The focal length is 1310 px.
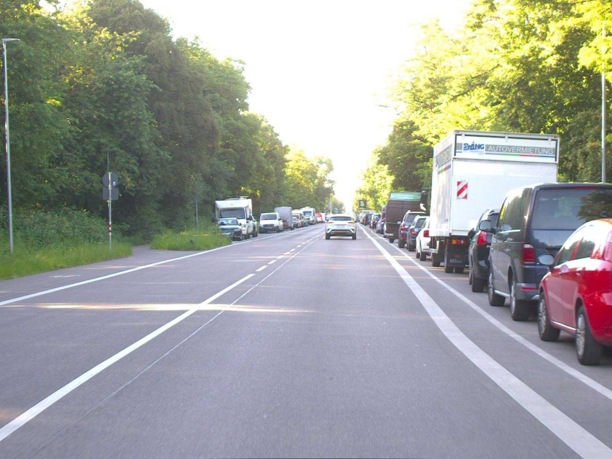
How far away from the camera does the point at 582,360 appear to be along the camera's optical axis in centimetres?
1401

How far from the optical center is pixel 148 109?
2887 inches

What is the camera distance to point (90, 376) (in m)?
12.3

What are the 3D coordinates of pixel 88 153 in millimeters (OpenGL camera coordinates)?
(-11347, 3912, -68313)

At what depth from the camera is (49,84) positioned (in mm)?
56759

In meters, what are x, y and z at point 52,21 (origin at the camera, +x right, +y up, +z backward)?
(-11.20, 9.12, -58.01)

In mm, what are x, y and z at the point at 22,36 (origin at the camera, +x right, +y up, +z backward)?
(-12322, 8322, -57069)

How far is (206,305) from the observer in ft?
68.7

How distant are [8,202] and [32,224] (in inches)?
119

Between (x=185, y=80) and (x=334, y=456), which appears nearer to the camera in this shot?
(x=334, y=456)

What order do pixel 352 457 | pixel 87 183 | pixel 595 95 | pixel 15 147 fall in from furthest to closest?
pixel 87 183 → pixel 15 147 → pixel 595 95 → pixel 352 457

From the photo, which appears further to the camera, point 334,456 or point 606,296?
point 606,296

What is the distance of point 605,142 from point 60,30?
2590 centimetres

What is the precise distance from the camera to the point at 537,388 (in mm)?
11591

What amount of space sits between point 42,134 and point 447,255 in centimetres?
2497

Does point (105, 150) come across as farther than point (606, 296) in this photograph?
Yes

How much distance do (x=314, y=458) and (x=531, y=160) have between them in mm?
23851

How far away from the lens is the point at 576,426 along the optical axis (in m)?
9.57

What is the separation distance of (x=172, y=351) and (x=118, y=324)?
3.68 metres

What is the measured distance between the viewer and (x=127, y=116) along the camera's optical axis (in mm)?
74564

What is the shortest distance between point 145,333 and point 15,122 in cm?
4199

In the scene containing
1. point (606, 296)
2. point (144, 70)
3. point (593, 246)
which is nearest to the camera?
point (606, 296)

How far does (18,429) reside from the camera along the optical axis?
9.16 meters
